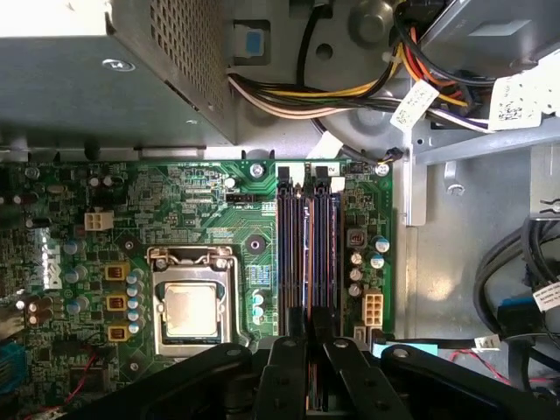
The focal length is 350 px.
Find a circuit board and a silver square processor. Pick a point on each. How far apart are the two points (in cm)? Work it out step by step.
Circuit board: at (92, 232), depth: about 20.4 cm
Silver square processor: at (191, 302), depth: about 20.2 cm
Offset in the image plane: about 7.2 cm
Depth offset = 20.4 - 20.2 = 0.2 cm
Distance = sqrt(offset in the image plane^2 + depth offset^2) = sqrt(7.2^2 + 0.2^2) = 7.2 cm
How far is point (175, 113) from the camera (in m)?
0.118
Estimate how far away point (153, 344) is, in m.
0.208
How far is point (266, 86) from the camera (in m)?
0.189
